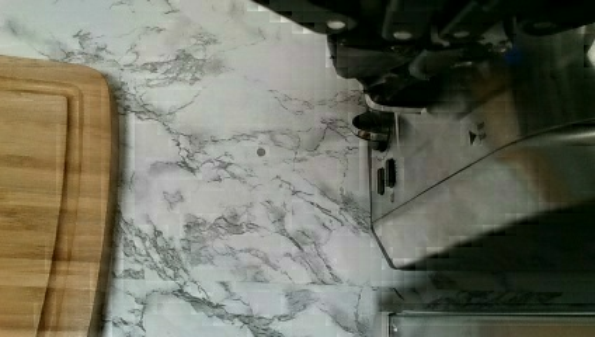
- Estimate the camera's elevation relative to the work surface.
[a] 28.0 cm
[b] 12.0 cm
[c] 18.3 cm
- a
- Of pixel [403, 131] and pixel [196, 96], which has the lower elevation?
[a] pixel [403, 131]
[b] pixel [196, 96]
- b
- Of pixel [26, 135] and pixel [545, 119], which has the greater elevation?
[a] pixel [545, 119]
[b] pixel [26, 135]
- a
